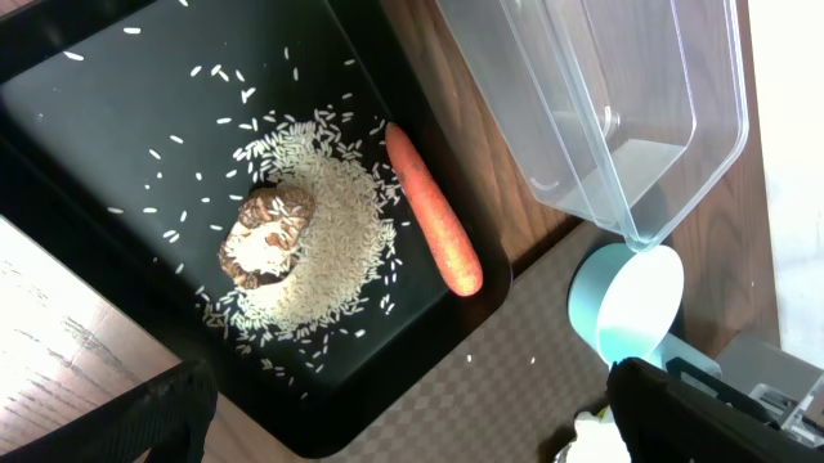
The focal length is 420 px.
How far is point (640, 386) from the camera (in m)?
0.09
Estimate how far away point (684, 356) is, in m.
0.41
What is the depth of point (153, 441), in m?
0.07
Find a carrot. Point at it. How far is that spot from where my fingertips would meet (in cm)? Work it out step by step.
Where the fingertips would meet: pixel (411, 380), depth ≈ 9.5 cm
Carrot: pixel (434, 224), depth ≈ 28.2 cm
Forward = object depth − fingertip depth = 28.2 − 9.5 = 18.7 cm
Right of the fingertips ≈ 1.4 cm
Down from the fingertips ≈ -3.9 cm
Distance = √(forward² + right² + down²) = √(18.7² + 1.4² + (-3.9)²) = 19.2 cm
